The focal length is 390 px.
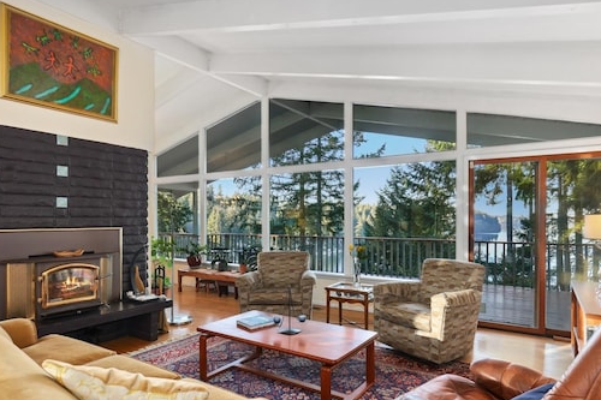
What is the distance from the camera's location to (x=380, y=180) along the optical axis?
17.5 ft

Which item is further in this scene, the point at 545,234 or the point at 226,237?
the point at 226,237

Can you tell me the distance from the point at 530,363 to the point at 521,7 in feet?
9.47

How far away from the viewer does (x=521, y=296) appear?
14.3 ft

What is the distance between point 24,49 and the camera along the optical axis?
3.60 metres

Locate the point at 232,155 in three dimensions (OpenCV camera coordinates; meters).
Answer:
(-1.19, -0.78, 6.88)

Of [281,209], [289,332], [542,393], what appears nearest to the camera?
[542,393]

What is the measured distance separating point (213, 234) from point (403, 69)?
182 inches

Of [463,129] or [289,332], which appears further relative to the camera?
[463,129]

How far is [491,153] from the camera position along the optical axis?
4.47 metres

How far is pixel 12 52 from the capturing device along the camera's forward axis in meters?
3.52

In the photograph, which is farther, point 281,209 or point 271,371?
point 281,209

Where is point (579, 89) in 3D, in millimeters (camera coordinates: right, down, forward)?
(2690, -1061, 3684)

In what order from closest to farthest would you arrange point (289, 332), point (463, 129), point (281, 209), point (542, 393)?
1. point (542, 393)
2. point (289, 332)
3. point (463, 129)
4. point (281, 209)

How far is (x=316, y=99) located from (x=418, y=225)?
234cm

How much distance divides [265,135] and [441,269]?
3.62 meters

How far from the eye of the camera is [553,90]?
3829 millimetres

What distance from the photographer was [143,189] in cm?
468

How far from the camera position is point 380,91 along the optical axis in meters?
5.21

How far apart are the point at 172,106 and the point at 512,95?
533 centimetres

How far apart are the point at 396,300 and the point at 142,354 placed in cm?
249

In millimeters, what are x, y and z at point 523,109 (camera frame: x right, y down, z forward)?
(2468, -993, 4246)

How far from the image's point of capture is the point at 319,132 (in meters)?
5.87
